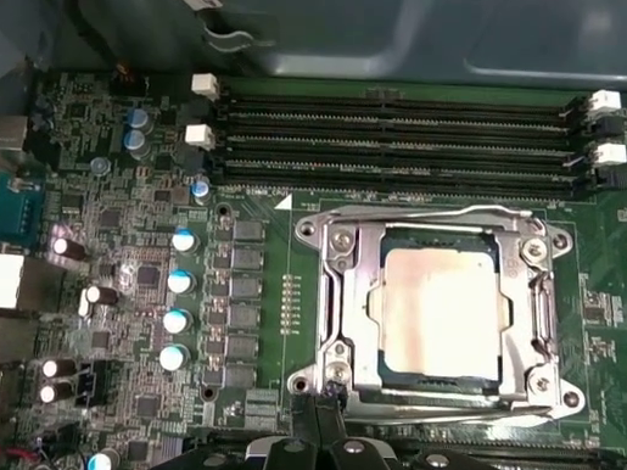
Depth to the cpu at (436, 302), please. [cm] Leave out the unit.
17.2
How far into the scene is pixel (292, 167), counting from the camera? [cm] Leave out the unit.
18.7
Quick one: depth of pixel (526, 328)? [cm] Leave out the unit.
17.3
Range to pixel (76, 194)? [cm] Leave out the unit.
18.3
Tell me if pixel (577, 347) is beyond 40cm from the camera. Reply YES or NO.
NO
What is the direct line distance between pixel (270, 447) and the cpu at (436, 302)? [cm] Leave out the unit.
8.6
